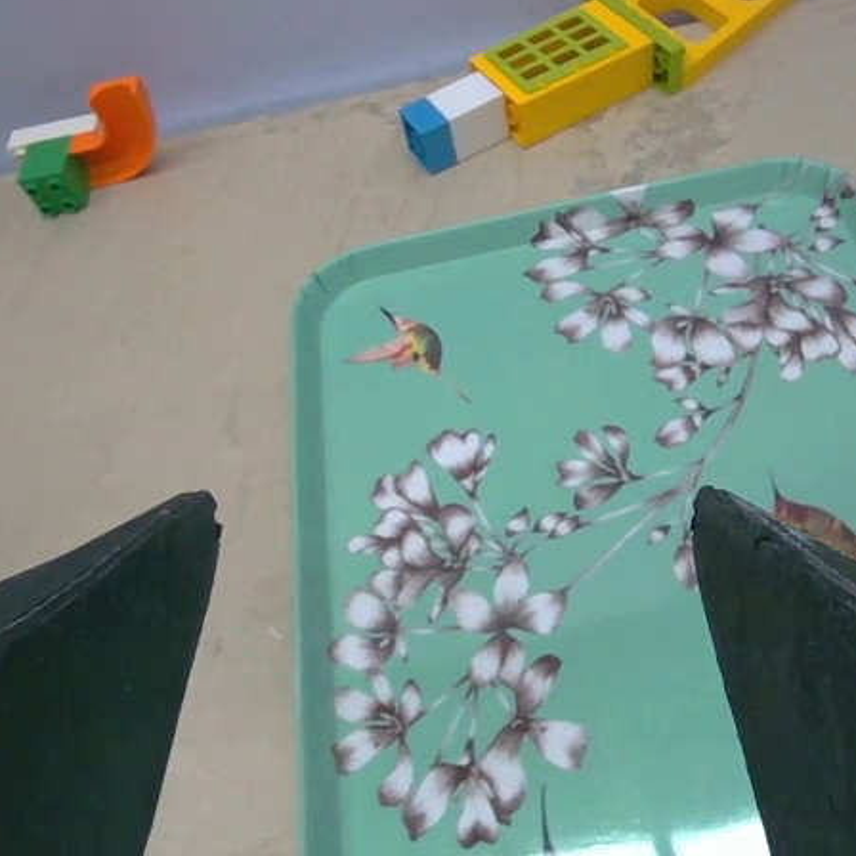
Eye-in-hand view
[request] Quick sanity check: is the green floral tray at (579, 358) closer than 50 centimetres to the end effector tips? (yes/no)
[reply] yes
